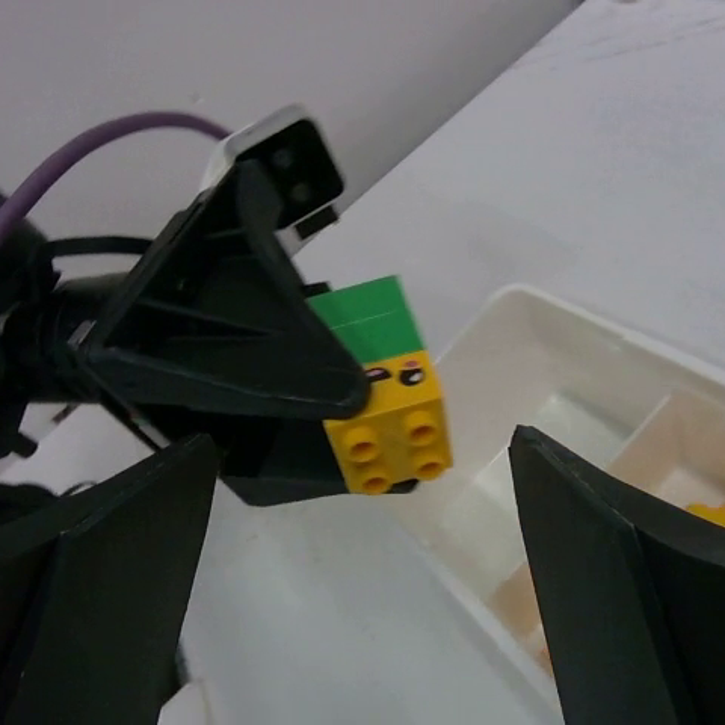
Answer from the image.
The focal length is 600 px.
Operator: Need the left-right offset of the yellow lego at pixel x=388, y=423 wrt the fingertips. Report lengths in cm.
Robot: 0.7 cm to the right
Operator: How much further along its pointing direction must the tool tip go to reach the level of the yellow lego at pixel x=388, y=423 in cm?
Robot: 0.6 cm
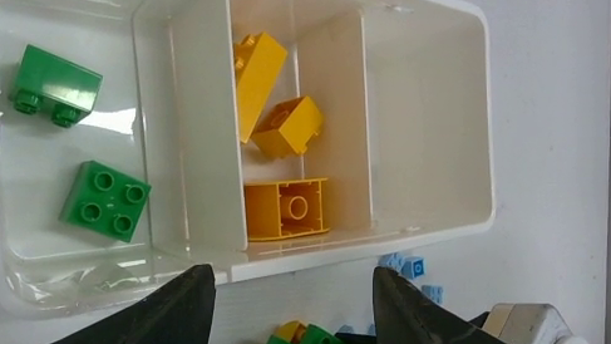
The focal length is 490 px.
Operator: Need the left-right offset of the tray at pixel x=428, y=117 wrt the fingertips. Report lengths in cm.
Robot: 8.4 cm to the right
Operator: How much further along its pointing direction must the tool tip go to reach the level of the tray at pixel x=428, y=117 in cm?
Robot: 19.4 cm
